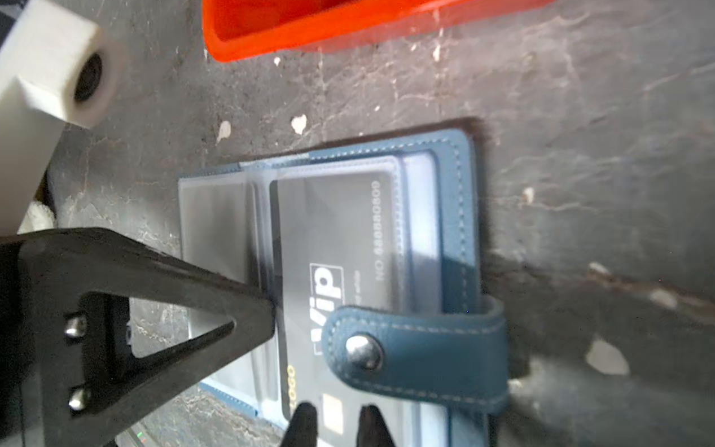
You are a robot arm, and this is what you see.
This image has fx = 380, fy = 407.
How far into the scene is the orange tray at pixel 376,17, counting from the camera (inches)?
2.7 in
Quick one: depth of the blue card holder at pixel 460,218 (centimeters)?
9.8 cm
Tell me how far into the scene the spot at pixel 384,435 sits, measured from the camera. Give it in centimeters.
8.2 cm
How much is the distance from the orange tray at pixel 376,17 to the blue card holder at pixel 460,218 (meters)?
0.050 m
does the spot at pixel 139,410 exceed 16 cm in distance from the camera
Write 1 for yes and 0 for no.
0
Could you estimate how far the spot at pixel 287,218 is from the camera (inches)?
5.3 in
